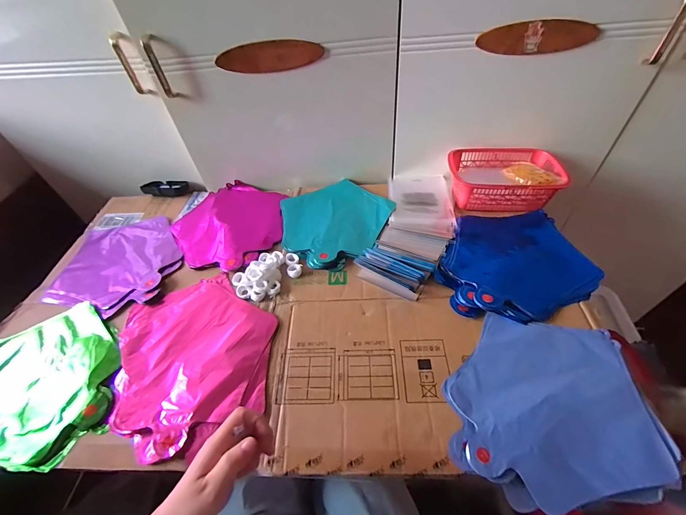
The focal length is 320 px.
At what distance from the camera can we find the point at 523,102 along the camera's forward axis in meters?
0.643

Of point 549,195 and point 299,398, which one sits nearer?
point 299,398

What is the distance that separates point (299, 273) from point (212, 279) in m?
0.163

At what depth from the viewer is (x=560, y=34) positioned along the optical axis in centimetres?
54.1

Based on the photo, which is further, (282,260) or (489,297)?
(282,260)

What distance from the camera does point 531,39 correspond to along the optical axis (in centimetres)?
54.7

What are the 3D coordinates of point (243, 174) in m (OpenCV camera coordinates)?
(-0.248, -0.207, 0.795)

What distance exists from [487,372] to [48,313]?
2.444 ft

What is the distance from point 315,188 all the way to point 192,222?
11.54 inches

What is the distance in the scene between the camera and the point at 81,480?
3.361 ft

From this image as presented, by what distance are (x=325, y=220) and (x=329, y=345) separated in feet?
0.915

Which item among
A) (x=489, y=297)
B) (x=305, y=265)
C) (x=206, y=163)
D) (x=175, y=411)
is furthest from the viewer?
(x=206, y=163)

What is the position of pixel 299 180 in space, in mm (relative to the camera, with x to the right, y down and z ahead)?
(-105, -186, 776)

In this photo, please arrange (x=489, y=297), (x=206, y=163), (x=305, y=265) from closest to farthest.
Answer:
1. (x=489, y=297)
2. (x=305, y=265)
3. (x=206, y=163)

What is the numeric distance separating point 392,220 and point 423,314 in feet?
0.704

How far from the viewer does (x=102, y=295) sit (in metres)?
0.586

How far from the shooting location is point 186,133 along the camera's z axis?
718 mm

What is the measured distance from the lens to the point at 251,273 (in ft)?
1.863

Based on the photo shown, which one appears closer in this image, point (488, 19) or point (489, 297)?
point (489, 297)

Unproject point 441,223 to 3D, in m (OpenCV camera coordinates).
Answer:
(0.195, -0.068, 0.630)

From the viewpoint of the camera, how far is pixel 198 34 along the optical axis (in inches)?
22.81

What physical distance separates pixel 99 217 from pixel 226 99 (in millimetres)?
430

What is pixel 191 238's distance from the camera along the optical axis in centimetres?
67.3
